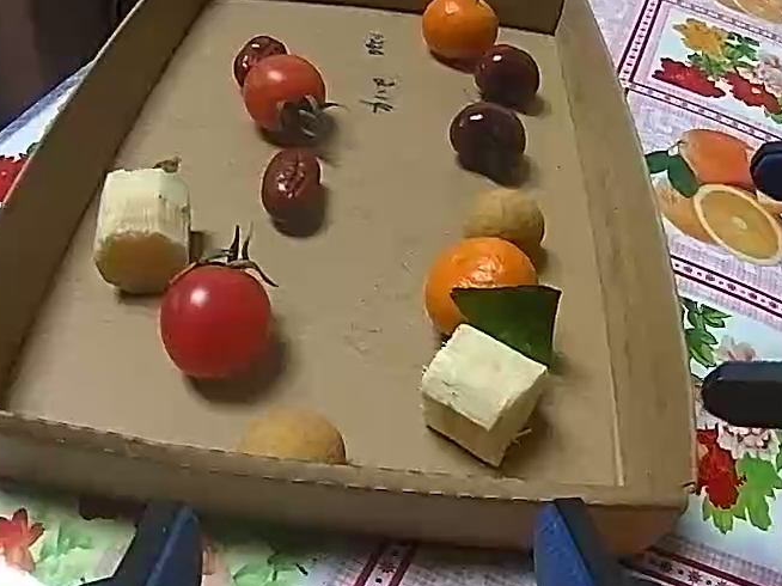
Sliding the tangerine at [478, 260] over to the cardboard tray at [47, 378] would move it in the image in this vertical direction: down.
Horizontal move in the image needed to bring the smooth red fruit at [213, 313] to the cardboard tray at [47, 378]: left.
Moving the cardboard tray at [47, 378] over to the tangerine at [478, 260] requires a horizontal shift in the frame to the right.
